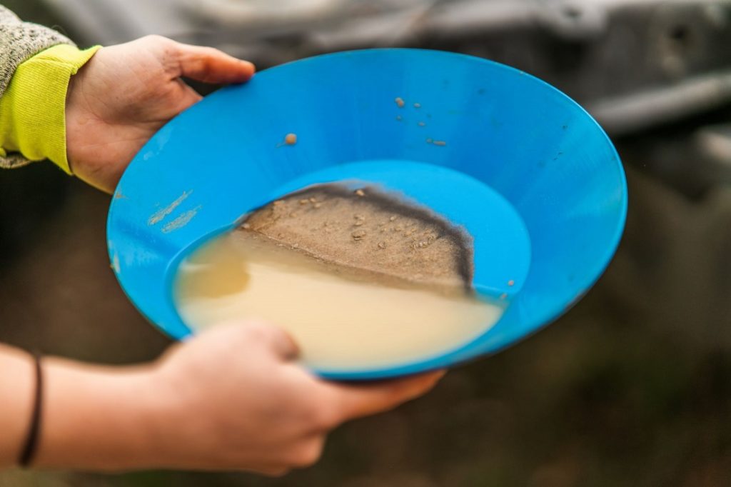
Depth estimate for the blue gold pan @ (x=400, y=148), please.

about 0.777 m

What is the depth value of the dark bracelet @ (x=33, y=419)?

about 0.525 m

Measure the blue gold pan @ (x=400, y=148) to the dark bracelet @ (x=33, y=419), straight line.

about 0.357 m

